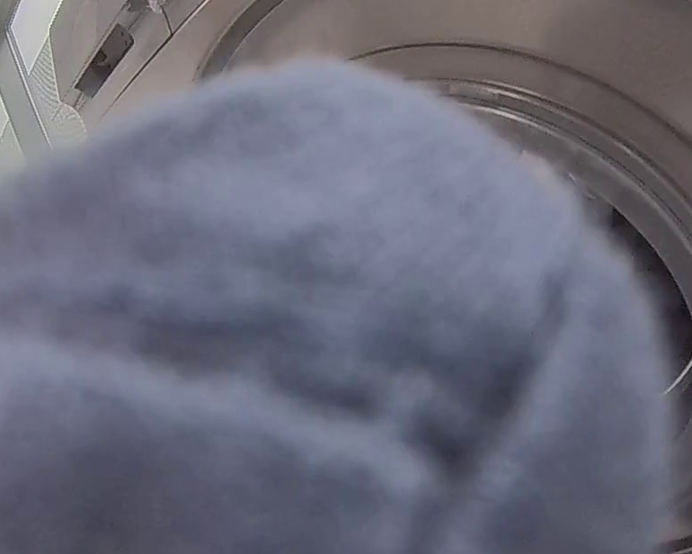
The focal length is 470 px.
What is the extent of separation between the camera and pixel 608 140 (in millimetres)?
163

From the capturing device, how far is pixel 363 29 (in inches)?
7.76

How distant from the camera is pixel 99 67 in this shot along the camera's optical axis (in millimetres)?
322

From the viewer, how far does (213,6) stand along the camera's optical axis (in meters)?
0.229

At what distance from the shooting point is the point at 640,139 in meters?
0.158

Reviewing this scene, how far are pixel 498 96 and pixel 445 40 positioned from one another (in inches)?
1.36

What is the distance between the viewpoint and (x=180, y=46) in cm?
26.1

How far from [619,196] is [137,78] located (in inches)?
12.65

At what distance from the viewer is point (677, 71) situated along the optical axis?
0.135 m

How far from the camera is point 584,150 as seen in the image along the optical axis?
0.169 m

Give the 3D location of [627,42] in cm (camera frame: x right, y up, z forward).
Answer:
(10.4, 8.0, 13.9)

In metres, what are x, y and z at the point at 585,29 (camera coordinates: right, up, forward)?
(0.091, 0.088, 0.145)

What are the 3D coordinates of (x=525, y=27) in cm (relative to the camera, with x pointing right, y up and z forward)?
(7.1, 9.4, 15.7)

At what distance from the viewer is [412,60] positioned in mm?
195

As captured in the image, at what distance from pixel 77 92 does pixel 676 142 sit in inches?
17.40

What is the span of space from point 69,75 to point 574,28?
1.325 feet
